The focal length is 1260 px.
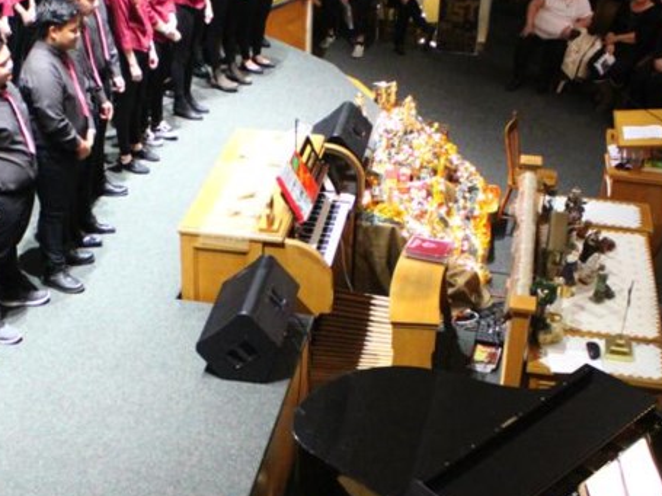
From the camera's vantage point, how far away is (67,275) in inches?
243

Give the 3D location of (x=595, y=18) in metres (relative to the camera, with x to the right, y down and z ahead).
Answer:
(2.23, -1.95, 11.04)

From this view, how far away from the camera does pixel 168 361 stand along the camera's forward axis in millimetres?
5655

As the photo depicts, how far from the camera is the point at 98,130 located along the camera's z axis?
656cm

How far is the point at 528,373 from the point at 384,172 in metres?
1.75

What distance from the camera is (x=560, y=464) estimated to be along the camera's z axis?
4.72 m

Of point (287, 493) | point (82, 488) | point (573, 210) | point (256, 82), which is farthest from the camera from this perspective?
point (256, 82)

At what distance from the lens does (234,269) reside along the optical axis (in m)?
6.07

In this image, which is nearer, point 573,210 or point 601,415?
point 601,415

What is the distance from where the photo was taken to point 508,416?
5.19 metres

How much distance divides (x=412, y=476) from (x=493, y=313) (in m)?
2.48

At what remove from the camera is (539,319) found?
620 centimetres

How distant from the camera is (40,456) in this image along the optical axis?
4.97 metres

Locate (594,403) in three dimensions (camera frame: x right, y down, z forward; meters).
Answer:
(1.02, 0.61, 5.04)

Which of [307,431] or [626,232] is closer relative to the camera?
[307,431]

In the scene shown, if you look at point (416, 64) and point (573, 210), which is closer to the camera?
point (573, 210)

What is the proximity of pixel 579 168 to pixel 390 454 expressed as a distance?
5.02 m

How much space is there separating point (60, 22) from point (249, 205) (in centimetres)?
129

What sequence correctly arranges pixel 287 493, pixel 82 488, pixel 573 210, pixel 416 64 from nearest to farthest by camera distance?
pixel 82 488 → pixel 287 493 → pixel 573 210 → pixel 416 64

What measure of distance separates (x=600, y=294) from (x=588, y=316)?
7.1 inches

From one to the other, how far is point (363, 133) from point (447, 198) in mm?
689

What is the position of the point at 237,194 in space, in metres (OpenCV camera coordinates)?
(-0.47, -0.27, 6.37)

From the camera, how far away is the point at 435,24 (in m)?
12.2
